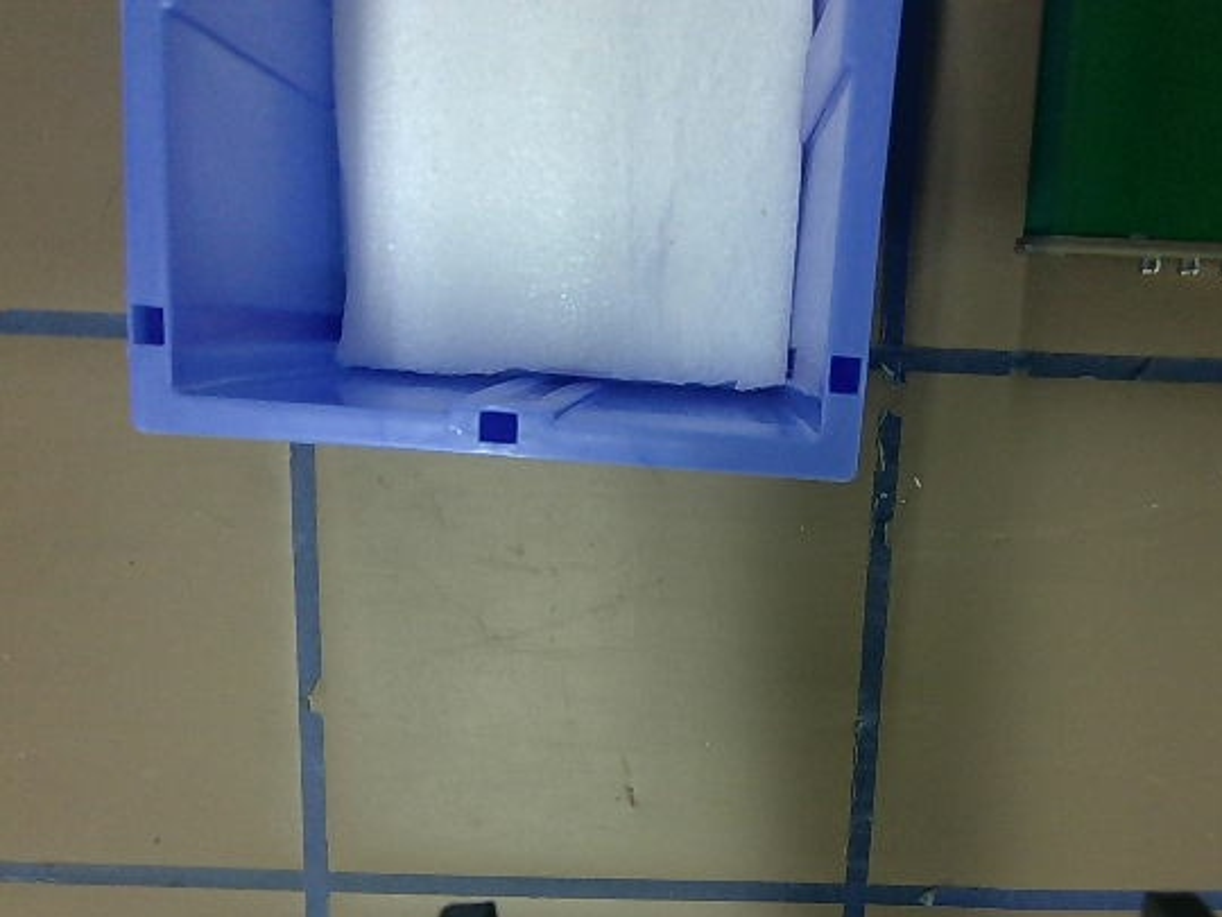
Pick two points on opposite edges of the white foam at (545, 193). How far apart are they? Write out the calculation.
True size ~ 16.3 cm
Edges: (345, 193), (797, 193)
Size in pixels = 797 - 345 = 452 px
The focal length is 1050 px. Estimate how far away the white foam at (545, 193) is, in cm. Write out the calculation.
Distance = focal length * true size / size in pixels = 1050 * 16.3 / 452 = 37.9 cm
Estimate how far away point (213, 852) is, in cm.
46.0
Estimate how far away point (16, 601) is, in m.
0.435
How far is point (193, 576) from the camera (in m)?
0.435
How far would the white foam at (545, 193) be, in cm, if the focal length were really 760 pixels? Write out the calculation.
Distance = focal length * true size / size in pixels = 760 * 16.3 / 452 = 27.4 cm
